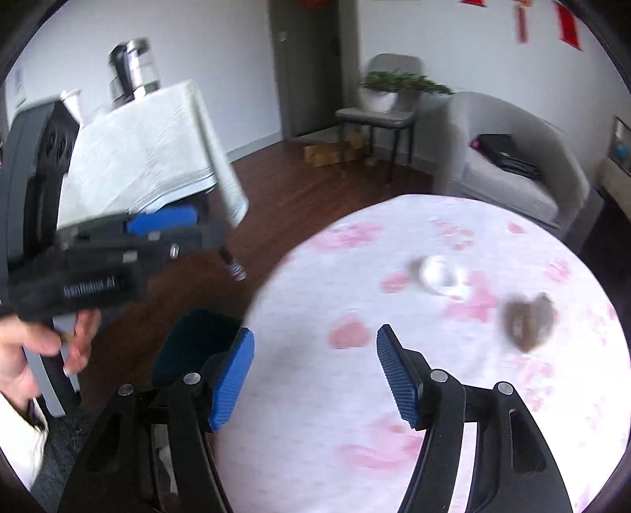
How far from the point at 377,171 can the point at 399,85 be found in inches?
25.01

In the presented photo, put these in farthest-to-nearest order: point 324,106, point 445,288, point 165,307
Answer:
point 324,106 > point 165,307 > point 445,288

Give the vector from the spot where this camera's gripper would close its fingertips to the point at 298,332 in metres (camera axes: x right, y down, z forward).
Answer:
(-0.014, 0.013, 0.048)

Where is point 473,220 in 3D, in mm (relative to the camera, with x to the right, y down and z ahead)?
(205, -59, 262)

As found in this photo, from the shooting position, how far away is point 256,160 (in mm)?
1824

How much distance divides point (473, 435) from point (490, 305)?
0.384 ft

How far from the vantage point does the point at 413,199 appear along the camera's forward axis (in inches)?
11.61

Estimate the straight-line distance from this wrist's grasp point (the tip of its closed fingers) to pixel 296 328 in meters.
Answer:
0.05

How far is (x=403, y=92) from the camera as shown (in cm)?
111.5

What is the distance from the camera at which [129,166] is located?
0.39 meters

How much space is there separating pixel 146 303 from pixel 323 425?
105.1 cm

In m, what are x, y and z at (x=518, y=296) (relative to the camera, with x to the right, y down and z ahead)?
(0.202, 0.030, 0.177)

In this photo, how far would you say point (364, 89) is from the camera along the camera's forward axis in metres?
1.06

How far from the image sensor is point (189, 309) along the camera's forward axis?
0.84 meters

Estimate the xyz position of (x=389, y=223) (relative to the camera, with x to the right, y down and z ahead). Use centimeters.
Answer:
(8.3, -4.7, 26.0)

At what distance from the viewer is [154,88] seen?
0.43 m

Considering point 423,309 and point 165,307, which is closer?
point 423,309

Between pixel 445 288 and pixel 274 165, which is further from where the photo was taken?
pixel 274 165

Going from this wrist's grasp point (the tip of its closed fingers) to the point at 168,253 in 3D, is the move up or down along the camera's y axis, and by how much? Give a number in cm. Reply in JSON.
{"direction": "up", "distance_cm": 4.3}

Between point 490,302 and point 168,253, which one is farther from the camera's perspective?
point 490,302

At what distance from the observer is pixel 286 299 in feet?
0.65

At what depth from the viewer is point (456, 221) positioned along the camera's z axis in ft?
0.85

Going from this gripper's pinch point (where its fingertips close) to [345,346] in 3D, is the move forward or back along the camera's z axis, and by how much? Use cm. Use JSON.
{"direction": "forward", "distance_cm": 3.8}

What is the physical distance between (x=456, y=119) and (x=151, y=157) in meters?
0.98

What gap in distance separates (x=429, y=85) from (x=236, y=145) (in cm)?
159.5

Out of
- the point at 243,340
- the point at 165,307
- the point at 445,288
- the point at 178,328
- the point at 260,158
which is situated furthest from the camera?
the point at 260,158

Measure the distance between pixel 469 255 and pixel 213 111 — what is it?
6.623 feet
